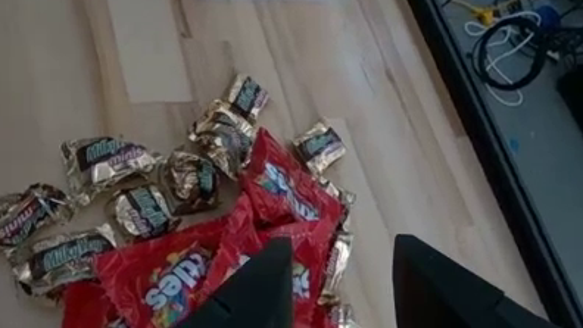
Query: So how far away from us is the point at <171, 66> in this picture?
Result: Along the camera's viewing axis, the point at <171, 66> is 321 millimeters out.
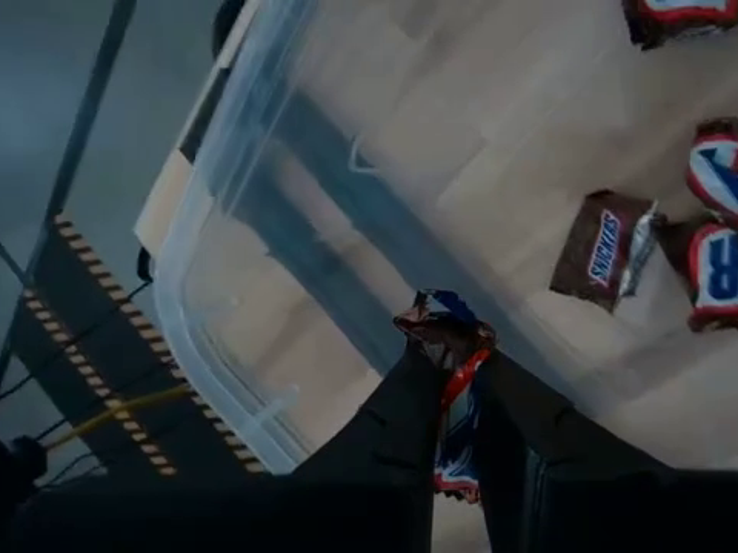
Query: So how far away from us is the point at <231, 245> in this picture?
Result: Along the camera's viewing axis, the point at <231, 245> is 329 millimeters out.
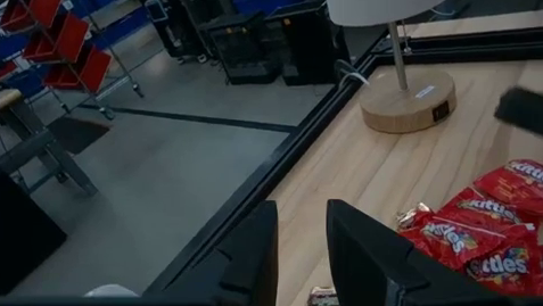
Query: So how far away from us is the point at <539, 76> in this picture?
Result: Along the camera's viewing axis, the point at <539, 76> is 534 millimeters out.
